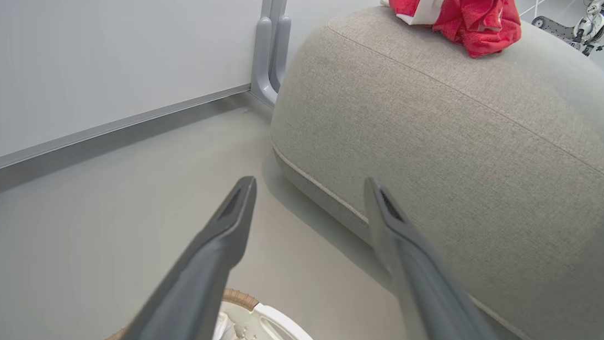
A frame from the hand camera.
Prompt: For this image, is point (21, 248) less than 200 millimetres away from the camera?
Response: No

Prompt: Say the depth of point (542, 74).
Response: 321 millimetres

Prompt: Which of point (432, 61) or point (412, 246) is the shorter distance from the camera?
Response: Point (412, 246)

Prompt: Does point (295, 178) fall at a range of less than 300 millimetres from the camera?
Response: No

